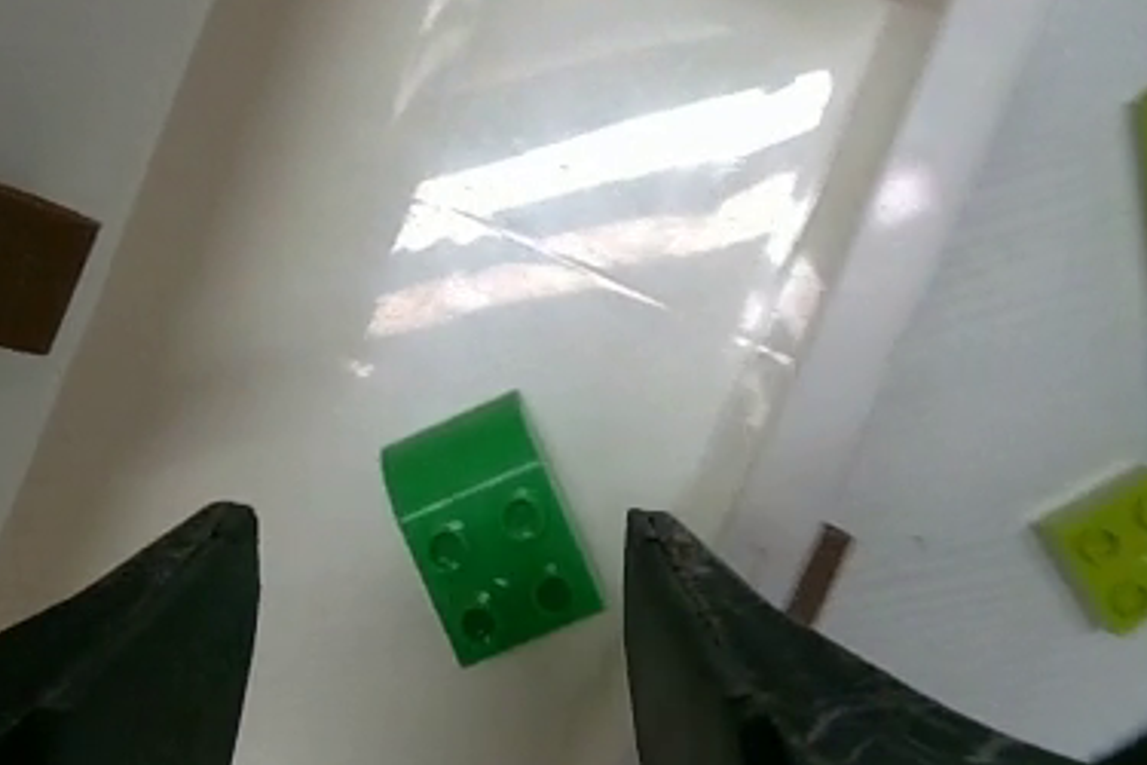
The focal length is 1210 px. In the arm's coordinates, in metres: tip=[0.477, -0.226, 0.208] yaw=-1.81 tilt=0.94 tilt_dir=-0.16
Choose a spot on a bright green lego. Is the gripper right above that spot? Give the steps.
Bright green lego: pixel (484, 518)
Spot straight below the gripper: (508, 507)
Offset right in the image ≈ -0.005 m
Offset up in the image ≈ -0.002 m
Image right, in the arm's axes = (cos(yaw), sin(yaw)) = (cos(-1.81), sin(-1.81)) = (-0.237, -0.972)
Image up, in the arm's axes = (-sin(yaw), cos(yaw)) = (0.972, -0.237)
Move = offset right × image right + offset up × image up = -0.005 × (-0.237, -0.972) + (-0.002) × (0.972, -0.237) = (-0.001, 0.005) m
Target = tip + move = (0.477, -0.226) + (-0.001, 0.005) = (0.476, -0.221) m
Distance to move = √((-0.001)² + 0.005²) = 0.005 m
Lined up (within 0.02 m)? 0.005 < 0.02, so yes
